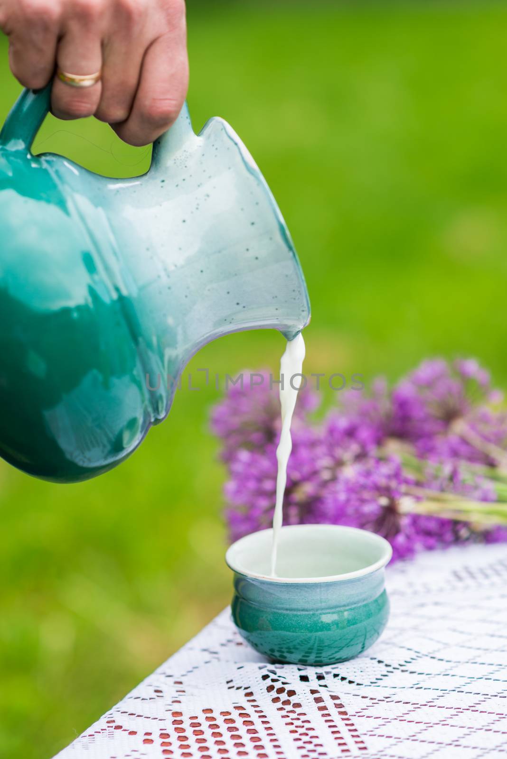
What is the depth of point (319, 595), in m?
1.36
